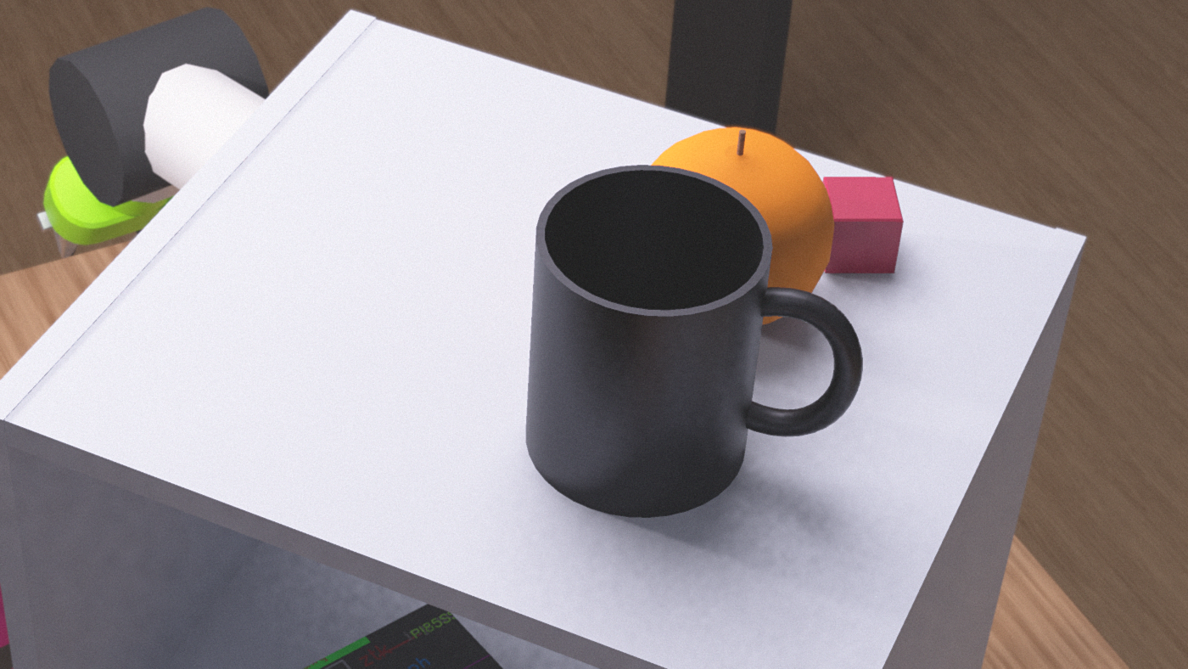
What's the distance from my viewpoint to the spot at (443, 504) in metres? Format: JSON
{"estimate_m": 0.87}

Relative to the mug near (659, 373), how far back does the spot at (4, 644) sit in metres? Format: JSON
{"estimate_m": 0.83}

Of the block near (864, 224) and the spot at (977, 48), which one is farther from the camera? Format: JSON
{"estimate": "spot at (977, 48)"}

How far do you reckon the block near (864, 224) is from the mug near (659, 373) in metres? Format: JSON
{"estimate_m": 0.17}

The spot at (668, 98) — depth in metres? Format: JSON
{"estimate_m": 3.34}

Tell me the distance between the camera and the spot at (1033, 217). Give it in metres. Format: JSON
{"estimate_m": 3.48}

How do the spot at (103, 205) and the spot at (518, 315) compare, which is closer to the camera? Format: JSON
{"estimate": "spot at (518, 315)"}

